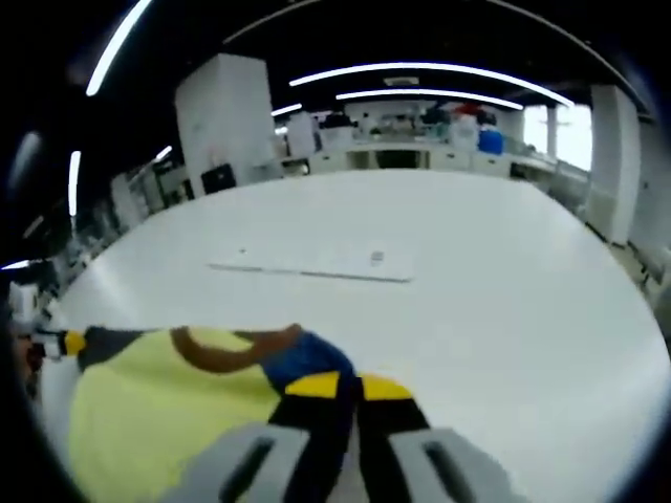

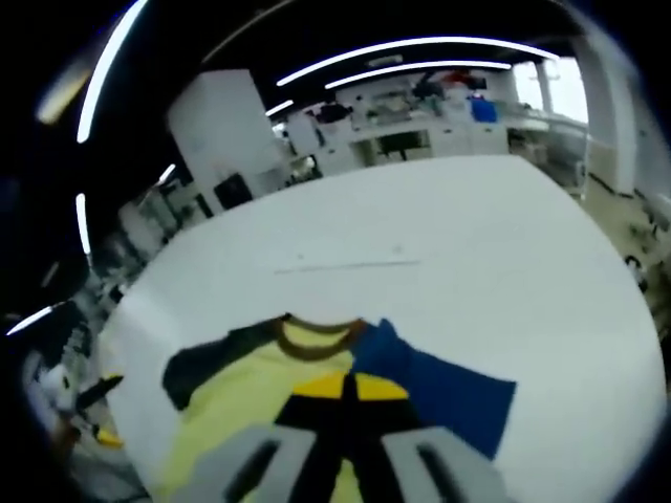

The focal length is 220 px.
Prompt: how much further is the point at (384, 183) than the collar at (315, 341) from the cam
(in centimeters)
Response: 33.9 centimeters

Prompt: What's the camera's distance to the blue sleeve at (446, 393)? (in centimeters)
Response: 16.1 centimeters

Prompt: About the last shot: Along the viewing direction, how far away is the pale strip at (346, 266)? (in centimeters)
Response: 38.2 centimeters

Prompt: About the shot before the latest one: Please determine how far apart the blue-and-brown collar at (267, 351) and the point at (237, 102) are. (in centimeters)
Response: 333.0 centimeters

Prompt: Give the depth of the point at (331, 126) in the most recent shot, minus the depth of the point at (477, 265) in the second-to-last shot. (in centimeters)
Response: 179.9 centimeters

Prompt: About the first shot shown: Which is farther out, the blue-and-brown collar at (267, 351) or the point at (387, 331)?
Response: the point at (387, 331)

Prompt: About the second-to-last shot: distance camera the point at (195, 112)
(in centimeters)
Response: 194.2 centimeters

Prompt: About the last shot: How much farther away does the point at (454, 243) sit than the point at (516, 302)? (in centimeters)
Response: 11.9 centimeters

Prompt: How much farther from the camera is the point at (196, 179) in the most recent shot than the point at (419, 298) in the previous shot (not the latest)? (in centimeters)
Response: 241.7 centimeters

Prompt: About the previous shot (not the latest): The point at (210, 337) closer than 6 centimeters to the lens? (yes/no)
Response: no

